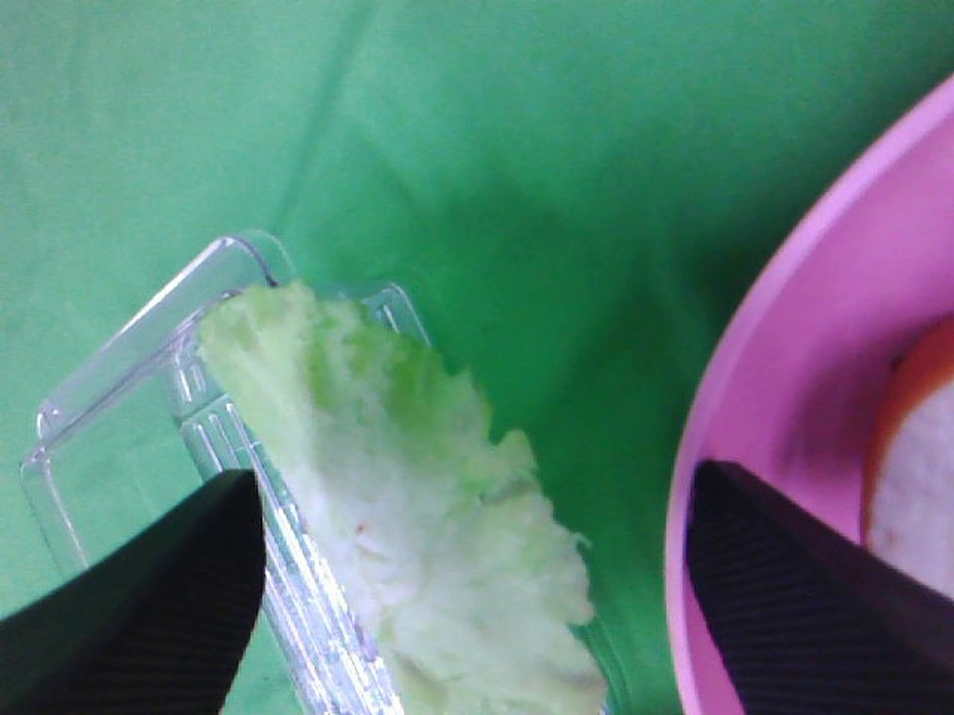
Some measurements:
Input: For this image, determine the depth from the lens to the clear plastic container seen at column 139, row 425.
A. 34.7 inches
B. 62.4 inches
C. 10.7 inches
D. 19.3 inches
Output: C
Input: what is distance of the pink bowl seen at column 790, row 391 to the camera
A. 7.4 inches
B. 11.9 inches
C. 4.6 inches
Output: C
